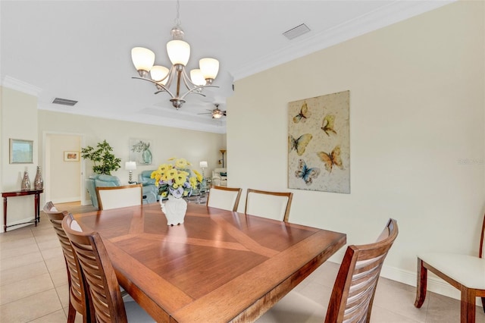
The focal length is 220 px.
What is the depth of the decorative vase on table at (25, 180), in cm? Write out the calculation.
Edges: (25, 170), (25, 190)
True size ~ 37.9 cm
Size in pixels = 190 - 170 = 20 px
Depth = focal length * true size / size in pixels = 220 * 37.9 / 20 = 416.9 cm
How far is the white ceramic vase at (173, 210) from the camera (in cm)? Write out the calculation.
Edges: (171, 195), (171, 226)
True size ~ 23.7 cm
Size in pixels = 226 - 195 = 31 px
Depth = focal length * true size / size in pixels = 220 * 23.7 / 31 = 168.2 cm
